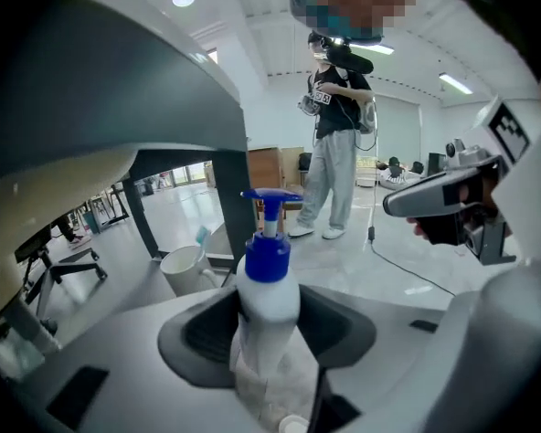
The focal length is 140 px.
camera-to-bottle at (266, 295) distance (cm) = 7.5
spatial distance the dark support post at (237, 213) to the bottle at (266, 295) (cm) = 19.4
camera-to-dark support post at (237, 213) distance (cm) = 25.1
